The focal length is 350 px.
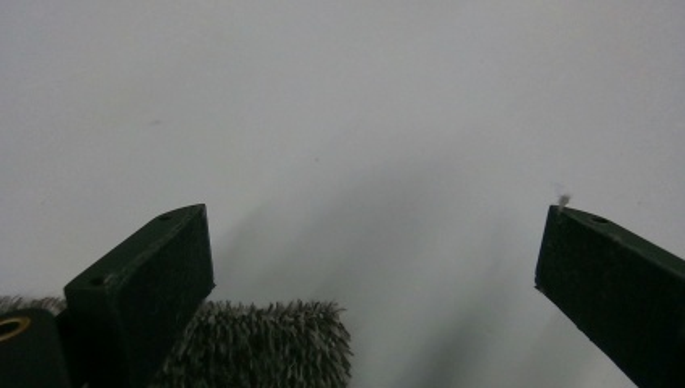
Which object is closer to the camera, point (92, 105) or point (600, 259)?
point (600, 259)

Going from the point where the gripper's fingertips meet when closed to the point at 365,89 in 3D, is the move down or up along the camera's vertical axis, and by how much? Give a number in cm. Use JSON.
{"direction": "up", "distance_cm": 6.0}

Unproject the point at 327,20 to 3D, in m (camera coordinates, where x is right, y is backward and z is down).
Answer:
(-0.009, -0.207, -0.103)

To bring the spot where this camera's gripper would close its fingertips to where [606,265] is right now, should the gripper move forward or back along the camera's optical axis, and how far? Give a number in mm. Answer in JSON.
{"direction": "back", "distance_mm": 41}

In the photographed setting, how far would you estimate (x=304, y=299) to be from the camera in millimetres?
125

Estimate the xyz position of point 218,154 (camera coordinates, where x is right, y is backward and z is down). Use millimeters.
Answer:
(-56, -158, -18)

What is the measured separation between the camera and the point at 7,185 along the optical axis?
15.1 cm

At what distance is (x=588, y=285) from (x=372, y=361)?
0.068 metres

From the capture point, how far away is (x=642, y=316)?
66 millimetres

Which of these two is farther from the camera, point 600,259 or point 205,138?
point 205,138

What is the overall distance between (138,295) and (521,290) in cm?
12.0

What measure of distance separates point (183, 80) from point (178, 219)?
12.8 cm

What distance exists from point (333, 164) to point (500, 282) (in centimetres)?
8.1

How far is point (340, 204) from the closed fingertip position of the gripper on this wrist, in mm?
33

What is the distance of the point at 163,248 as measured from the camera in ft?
0.237

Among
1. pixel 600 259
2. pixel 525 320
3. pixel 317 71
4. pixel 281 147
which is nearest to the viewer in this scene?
pixel 600 259

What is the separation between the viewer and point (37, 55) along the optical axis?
194 mm

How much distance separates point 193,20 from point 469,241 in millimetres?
199

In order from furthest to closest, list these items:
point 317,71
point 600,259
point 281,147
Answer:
point 317,71
point 281,147
point 600,259

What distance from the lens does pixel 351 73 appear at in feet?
0.602

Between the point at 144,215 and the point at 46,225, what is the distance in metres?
0.040

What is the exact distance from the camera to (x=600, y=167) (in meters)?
0.152

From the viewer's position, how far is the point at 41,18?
0.210 meters

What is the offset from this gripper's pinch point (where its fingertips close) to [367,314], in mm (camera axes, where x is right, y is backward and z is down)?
(-1, -9, 35)

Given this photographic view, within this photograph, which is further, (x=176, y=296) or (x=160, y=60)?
(x=160, y=60)

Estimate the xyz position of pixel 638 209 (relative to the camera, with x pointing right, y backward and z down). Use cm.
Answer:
(12.1, -14.2, 0.6)

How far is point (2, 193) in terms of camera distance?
149 millimetres
